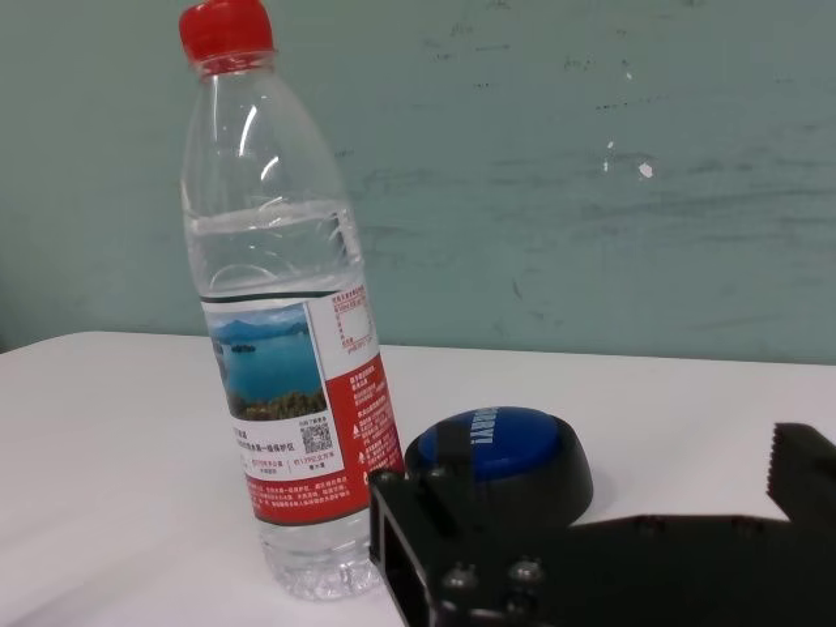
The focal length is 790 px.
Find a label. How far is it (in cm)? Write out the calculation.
Pixel: (301, 365)
Edge pixels: (284, 297), (335, 517)
Apparent size = √((335 − 284)² + (517 − 297)²) = 226 px
True size ≈ 8.5 cm
Distance from the camera = focal length × true size ÷ apparent size = 790 × 8.5 ÷ 226 = 29.7 cm
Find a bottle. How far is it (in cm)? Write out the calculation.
Pixel: (271, 231)
Edge pixels: (205, 312), (364, 281)
Apparent size = √((364 − 205)² + (312 − 281)²) = 162 px
True size ≈ 5.9 cm
Distance from the camera = focal length × true size ÷ apparent size = 790 × 5.9 ÷ 162 = 28.8 cm
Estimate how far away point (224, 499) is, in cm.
42.3
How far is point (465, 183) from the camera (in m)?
0.577
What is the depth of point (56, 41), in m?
0.820
